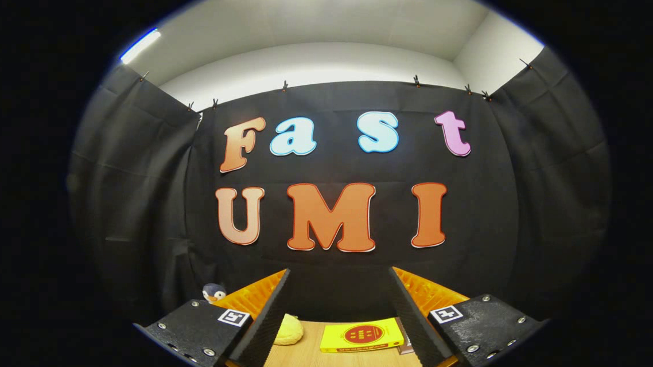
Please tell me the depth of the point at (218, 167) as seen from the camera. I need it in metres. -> I'd estimate 0.919 metres.
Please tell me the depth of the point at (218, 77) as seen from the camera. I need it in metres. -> I'd estimate 1.197 metres.
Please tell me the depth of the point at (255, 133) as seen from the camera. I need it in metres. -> I'd estimate 0.920 metres.
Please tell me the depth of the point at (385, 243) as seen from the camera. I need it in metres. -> I'd estimate 0.679 metres.
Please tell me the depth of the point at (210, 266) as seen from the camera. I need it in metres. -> I'd estimate 0.809 metres.
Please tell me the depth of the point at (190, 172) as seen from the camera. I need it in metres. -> I'd estimate 0.926 metres.
